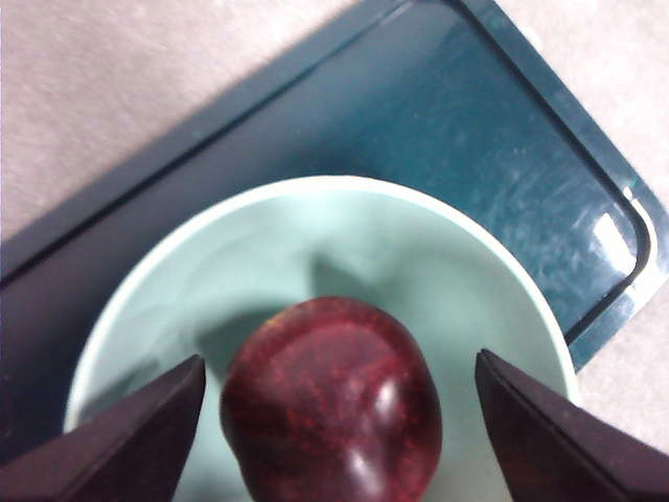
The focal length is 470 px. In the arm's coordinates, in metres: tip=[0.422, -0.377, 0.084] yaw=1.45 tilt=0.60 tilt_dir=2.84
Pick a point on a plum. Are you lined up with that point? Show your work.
Plum: at (333, 402)
Where the gripper would land if lowered vertically: (346, 365)
Offset right in the picture ≈ -0.004 m
Offset up in the picture ≈ -0.009 m
Picture right, in the arm's axes = (cos(yaw), sin(yaw)) = (cos(1.45), sin(1.45)) = (0.121, 0.993)
Picture up, in the arm's axes = (-sin(yaw), cos(yaw)) = (-0.993, 0.121)
Move = offset right × picture right + offset up × picture up = -0.004 × (0.121, 0.993) + (-0.009) × (-0.993, 0.121) = (0.008, -0.005) m
Goal = tip + move = (0.422, -0.377) + (0.008, -0.005) = (0.430, -0.382) m
Length of the move = √(0.008² + (-0.005)²) = 0.009 m
Lined up (within 0.02 m)? 0.009 < 0.02, so yes
